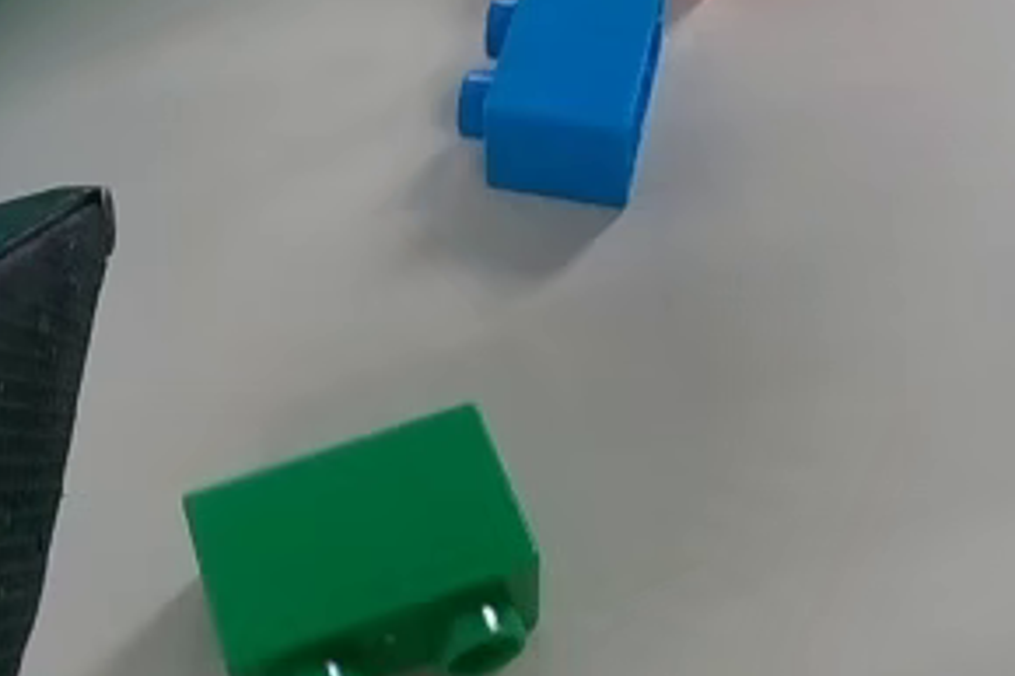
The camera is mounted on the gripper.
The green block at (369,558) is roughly 0.031 metres across.
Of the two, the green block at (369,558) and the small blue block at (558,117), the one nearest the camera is the green block.
